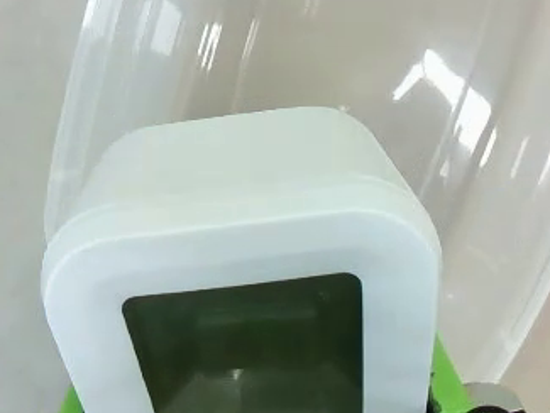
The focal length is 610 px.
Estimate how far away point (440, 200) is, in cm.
32.2
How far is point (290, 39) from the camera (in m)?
0.322
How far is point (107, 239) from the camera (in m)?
0.101
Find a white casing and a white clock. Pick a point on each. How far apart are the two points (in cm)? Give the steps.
White casing: pixel (281, 195), depth: about 10.0 cm
White clock: pixel (241, 268), depth: about 10.1 cm
Offset in the image plane: about 1.4 cm
Depth offset = 10.1 - 10.0 = 0.1 cm
Distance = sqrt(offset in the image plane^2 + depth offset^2) = sqrt(1.4^2 + 0.1^2) = 1.4 cm
